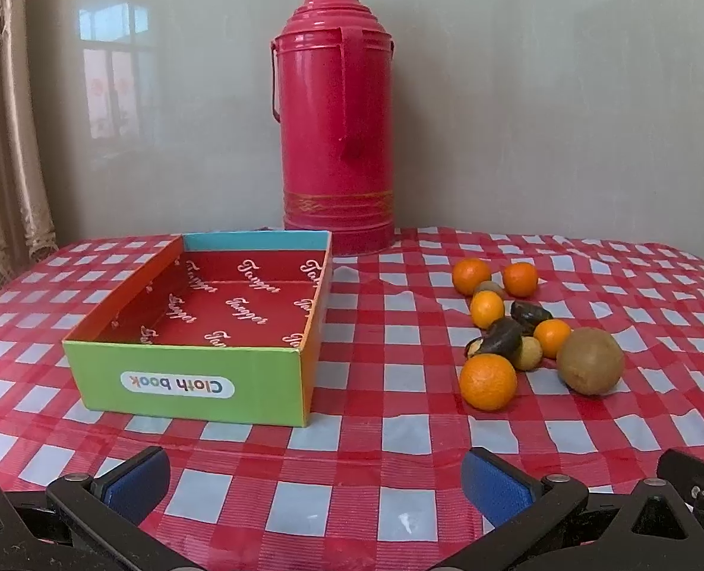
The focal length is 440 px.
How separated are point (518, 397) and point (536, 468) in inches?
2.81

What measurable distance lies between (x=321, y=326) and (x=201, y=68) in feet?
1.676

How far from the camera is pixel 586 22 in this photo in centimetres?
54.7

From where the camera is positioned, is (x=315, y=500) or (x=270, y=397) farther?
(x=270, y=397)

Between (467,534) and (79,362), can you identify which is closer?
(467,534)

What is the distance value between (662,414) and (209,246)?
18.02 inches

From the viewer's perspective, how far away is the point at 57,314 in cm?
41.0

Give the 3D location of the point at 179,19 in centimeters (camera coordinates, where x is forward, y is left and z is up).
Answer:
(58.0, 26.0, 43.8)

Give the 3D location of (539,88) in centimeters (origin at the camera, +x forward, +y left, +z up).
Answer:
(59.9, -29.2, 31.3)

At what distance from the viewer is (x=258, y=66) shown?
0.612 m

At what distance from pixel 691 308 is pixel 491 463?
503 mm

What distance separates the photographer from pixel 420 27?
1.899 feet

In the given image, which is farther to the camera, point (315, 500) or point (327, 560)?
point (315, 500)

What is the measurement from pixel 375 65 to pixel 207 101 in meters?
0.293

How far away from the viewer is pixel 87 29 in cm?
57.9

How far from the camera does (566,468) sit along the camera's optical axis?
22.6 cm

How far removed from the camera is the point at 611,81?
57.9 centimetres

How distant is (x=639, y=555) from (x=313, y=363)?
25.6cm

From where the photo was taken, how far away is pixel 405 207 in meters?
0.685

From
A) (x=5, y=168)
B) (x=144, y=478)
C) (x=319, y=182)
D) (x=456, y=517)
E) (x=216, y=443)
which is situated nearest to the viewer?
(x=144, y=478)

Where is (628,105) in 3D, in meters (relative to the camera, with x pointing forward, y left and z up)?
(0.589, -0.460, 0.313)

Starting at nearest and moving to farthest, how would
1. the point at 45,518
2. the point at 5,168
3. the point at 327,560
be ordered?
the point at 45,518, the point at 327,560, the point at 5,168

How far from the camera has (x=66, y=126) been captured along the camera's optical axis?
644 millimetres
